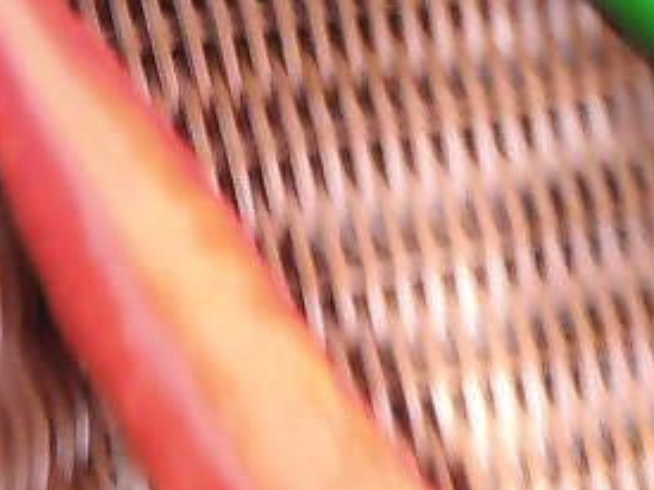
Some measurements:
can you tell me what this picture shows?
it's a blurry close-up of a long red-orange object lying diagonally in front of a brown wicker surface, with a bit of something green at the top right.

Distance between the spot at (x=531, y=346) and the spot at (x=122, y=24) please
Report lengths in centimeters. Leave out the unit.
9.2

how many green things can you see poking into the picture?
just one

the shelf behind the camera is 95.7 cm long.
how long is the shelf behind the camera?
the shelf is 95.7 cm long.

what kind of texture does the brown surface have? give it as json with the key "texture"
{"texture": "woven"}

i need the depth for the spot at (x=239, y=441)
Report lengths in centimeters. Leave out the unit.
15.2

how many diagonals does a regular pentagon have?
a regular pentagon has five diagonals.

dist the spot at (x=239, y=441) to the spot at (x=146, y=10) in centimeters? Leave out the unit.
8.6

